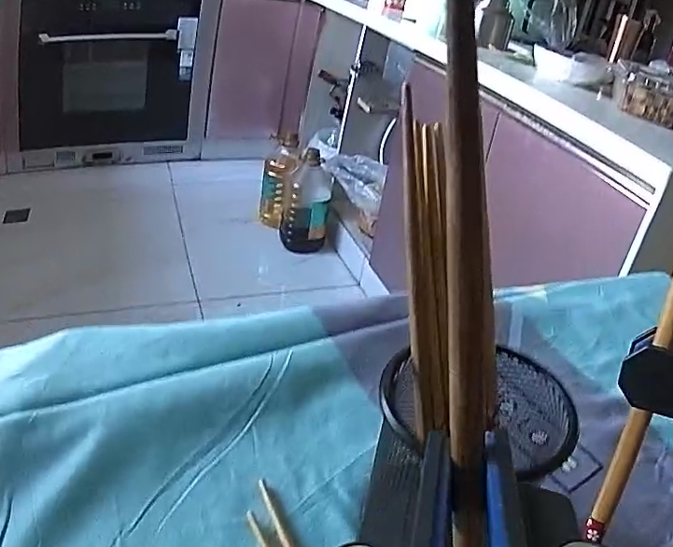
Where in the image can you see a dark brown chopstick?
(463,221)

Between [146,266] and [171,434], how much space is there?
154.1 cm

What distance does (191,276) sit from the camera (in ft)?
5.755

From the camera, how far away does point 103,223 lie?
6.347 ft

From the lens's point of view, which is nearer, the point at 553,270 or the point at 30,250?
the point at 553,270

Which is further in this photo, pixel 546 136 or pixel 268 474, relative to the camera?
pixel 546 136

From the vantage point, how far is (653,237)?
2.504 ft

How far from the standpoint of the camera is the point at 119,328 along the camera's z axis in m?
0.372

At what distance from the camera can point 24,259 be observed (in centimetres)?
168.9

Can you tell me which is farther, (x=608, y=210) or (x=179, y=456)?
(x=608, y=210)

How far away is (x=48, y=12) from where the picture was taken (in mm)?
1870

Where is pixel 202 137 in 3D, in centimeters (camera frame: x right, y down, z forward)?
(-59.9, -58.3, 242.0)

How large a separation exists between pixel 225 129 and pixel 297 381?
2.244 m

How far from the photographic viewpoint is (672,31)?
3.610 metres

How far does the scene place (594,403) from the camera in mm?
386

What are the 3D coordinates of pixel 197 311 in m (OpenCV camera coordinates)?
(-0.400, 0.103, 1.611)

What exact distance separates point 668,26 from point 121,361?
4619mm

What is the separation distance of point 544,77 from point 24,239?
5.507 ft

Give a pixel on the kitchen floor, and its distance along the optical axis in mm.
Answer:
(122, 240), 1861 mm

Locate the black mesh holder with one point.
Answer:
[533, 417]
